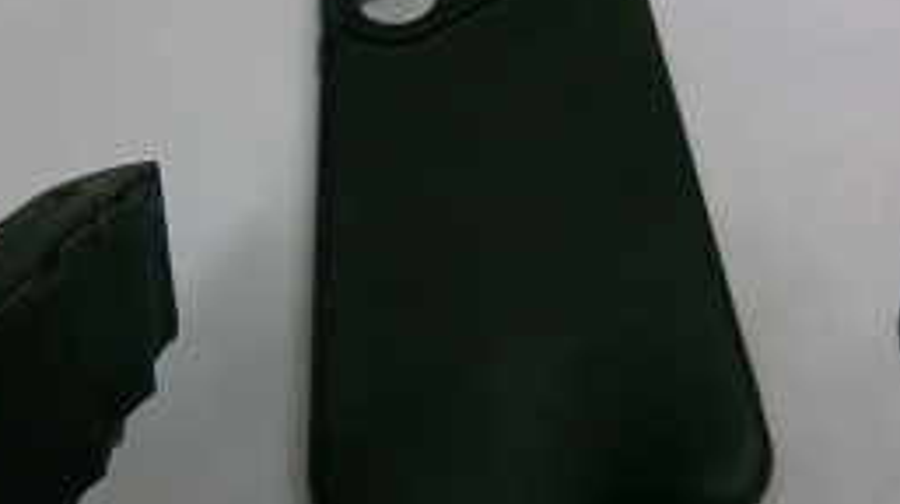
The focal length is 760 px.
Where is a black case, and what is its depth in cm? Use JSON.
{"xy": [520, 208], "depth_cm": 14.7}
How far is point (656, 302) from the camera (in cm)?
13.8
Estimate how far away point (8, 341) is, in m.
0.06
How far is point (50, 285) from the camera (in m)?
0.07
